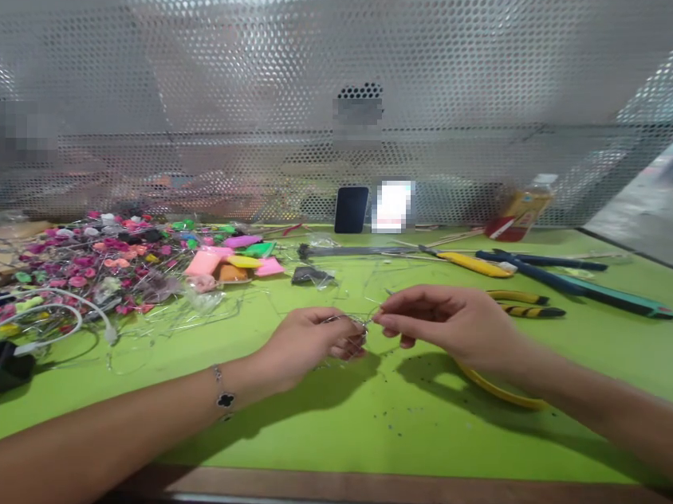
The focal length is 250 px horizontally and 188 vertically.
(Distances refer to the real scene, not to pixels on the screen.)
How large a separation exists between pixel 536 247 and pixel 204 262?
28.06 inches

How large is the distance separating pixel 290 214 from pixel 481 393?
0.630 m

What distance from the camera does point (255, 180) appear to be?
958 mm

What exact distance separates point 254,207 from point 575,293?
0.762 m

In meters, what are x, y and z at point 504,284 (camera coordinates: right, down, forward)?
(0.289, 0.080, 0.515)

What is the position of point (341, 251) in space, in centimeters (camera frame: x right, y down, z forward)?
(0.8, -0.1, 56.8)

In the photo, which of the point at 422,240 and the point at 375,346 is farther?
the point at 422,240

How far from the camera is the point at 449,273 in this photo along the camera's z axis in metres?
0.523

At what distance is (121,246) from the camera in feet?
1.204

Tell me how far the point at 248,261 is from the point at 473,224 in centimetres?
61.5

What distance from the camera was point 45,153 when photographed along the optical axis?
868 millimetres

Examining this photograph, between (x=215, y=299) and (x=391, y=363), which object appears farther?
(x=215, y=299)

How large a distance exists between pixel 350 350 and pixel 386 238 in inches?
16.67

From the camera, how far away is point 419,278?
0.500 meters

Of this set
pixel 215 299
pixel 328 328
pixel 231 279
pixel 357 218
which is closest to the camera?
pixel 328 328

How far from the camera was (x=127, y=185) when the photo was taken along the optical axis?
76.6 centimetres

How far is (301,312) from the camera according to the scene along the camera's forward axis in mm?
276

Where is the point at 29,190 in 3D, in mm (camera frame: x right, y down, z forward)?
(-887, -246, 577)

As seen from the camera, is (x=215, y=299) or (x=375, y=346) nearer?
(x=375, y=346)

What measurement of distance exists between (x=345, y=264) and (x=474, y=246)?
0.316 m

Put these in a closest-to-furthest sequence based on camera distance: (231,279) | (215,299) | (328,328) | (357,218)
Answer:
1. (328,328)
2. (215,299)
3. (231,279)
4. (357,218)

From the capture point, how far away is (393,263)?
1.779ft

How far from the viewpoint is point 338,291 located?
1.433 feet
